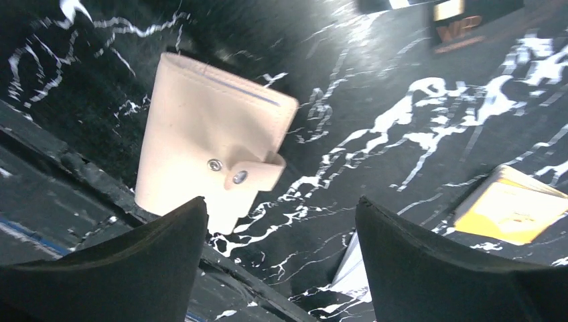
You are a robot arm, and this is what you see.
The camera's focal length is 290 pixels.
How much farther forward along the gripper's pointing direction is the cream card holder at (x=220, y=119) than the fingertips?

About 1.7 inches.

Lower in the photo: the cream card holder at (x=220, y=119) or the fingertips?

The fingertips.

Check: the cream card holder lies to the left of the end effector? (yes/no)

Yes.

